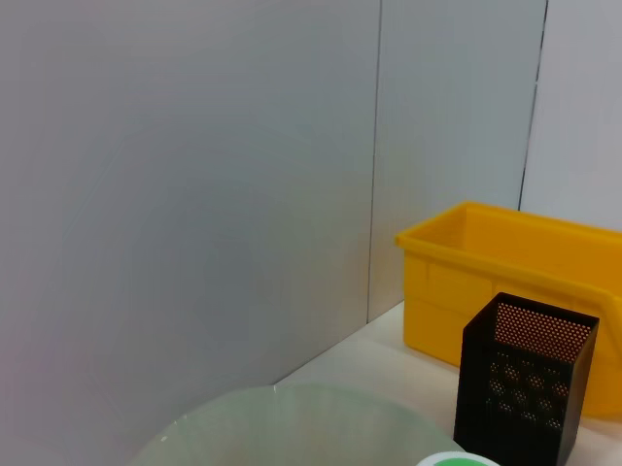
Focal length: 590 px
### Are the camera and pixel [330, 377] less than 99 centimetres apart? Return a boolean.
True

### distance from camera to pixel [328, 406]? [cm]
It's 43 centimetres away.

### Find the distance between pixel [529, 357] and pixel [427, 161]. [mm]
It's about 314 millimetres.

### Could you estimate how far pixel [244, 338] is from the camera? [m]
It's roughly 0.48 metres from the lens.

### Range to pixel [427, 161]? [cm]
That's 65 centimetres.

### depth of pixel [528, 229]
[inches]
Roughly 23 inches.

